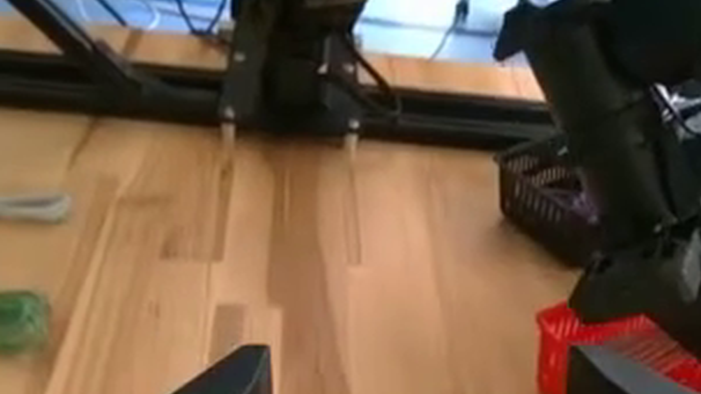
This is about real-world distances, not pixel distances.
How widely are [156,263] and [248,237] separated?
0.234ft

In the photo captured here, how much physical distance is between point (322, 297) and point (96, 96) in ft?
0.958

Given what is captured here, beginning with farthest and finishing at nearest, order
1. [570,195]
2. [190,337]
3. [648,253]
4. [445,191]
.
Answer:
[445,191] > [570,195] > [190,337] > [648,253]

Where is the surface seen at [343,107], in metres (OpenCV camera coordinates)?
(-0.006, -0.079, 0.682)

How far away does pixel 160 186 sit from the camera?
1.930ft

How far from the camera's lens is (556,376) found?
1.477 feet

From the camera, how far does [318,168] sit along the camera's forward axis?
636 mm

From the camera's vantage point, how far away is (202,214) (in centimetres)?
56.6

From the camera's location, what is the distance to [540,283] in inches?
21.78

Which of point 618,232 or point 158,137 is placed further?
point 158,137

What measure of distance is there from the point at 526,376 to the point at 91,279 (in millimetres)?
292

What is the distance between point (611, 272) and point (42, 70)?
52.6cm

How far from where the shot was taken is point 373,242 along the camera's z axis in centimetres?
56.8

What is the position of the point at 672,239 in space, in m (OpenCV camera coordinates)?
(0.158, 0.021, 0.365)

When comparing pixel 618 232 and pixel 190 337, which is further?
pixel 190 337

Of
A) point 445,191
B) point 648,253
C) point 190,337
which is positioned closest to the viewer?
point 648,253

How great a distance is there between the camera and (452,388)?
0.460m

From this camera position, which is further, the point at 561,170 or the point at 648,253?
the point at 561,170

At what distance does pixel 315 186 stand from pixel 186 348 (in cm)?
20.3

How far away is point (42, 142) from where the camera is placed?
2.012 ft

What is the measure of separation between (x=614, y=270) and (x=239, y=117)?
0.378 m

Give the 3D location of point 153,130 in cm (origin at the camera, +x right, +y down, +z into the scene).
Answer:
(-16.8, -5.5, 64.9)

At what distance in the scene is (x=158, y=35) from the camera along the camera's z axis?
0.779 m
